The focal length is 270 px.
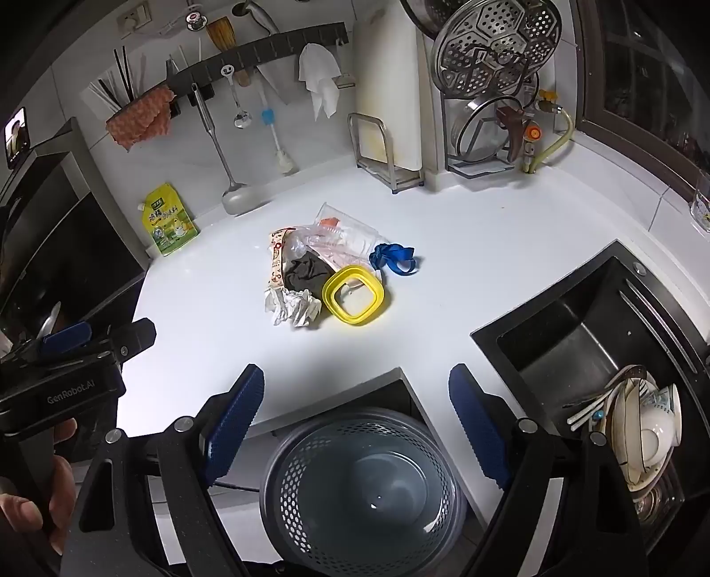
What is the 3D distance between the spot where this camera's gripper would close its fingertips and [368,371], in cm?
18.2

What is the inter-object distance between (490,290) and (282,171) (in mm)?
578

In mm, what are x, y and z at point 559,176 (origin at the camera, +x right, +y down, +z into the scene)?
(503, -313, 480)

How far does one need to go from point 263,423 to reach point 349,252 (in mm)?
291

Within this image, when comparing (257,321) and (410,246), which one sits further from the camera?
(410,246)

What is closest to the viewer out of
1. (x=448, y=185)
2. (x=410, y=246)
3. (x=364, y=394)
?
(x=364, y=394)

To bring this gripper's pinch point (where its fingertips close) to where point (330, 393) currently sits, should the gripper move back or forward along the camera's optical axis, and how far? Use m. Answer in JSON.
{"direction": "forward", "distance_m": 0.167}

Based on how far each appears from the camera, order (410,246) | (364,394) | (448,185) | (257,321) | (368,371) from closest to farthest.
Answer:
(368,371), (364,394), (257,321), (410,246), (448,185)

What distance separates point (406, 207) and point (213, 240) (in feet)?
1.497

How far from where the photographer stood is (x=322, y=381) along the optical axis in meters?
0.308

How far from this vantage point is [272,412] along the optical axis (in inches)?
11.41

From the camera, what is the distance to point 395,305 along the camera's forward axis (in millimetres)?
362

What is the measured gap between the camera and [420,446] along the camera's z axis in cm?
33.6

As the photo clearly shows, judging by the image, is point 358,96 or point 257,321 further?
point 358,96

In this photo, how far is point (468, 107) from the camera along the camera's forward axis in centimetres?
36.1

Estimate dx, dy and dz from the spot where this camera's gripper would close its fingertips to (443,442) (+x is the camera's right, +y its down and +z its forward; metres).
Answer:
(0.086, 0.103, 0.108)

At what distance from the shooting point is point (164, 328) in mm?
421

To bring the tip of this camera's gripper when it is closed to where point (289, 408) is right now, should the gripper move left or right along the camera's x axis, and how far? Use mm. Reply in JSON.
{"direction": "left", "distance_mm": 78}

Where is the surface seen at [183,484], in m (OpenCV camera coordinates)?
(-0.044, 0.047, 0.048)

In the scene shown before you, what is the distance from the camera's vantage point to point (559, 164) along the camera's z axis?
0.469m

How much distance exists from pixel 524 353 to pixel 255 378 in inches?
17.43

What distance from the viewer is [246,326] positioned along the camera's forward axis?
15.19 inches

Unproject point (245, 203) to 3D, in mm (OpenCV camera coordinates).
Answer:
(-276, -246, 607)

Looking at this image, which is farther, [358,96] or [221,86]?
[358,96]

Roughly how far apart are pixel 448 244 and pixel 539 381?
0.318 m

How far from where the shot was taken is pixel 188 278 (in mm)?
508

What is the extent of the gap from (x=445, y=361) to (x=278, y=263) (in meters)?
0.274
